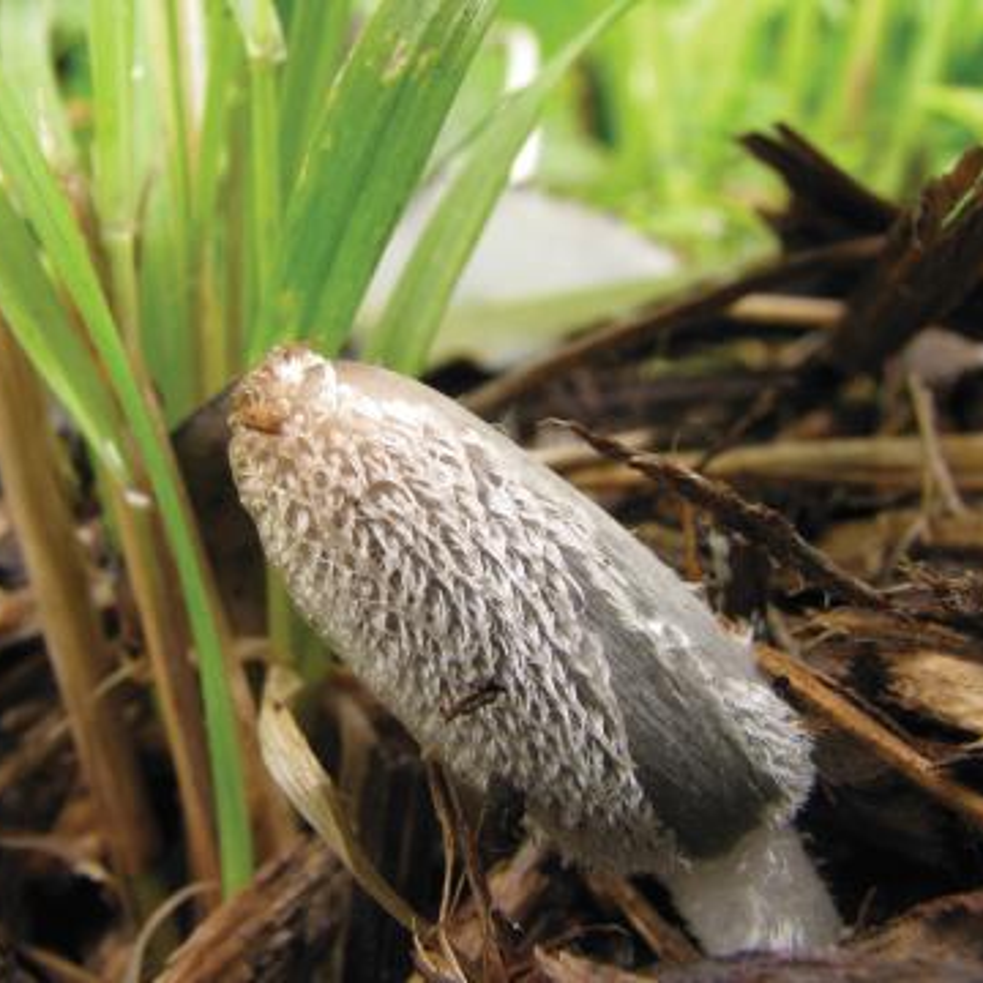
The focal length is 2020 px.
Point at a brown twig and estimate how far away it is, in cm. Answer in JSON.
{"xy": [667, 320], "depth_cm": 17.1}
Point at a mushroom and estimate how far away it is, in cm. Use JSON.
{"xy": [533, 643], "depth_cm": 11.8}
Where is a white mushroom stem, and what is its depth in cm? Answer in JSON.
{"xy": [757, 896], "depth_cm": 12.7}
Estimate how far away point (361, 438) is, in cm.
11.3
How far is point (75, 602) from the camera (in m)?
0.149
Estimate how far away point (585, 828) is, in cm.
12.2
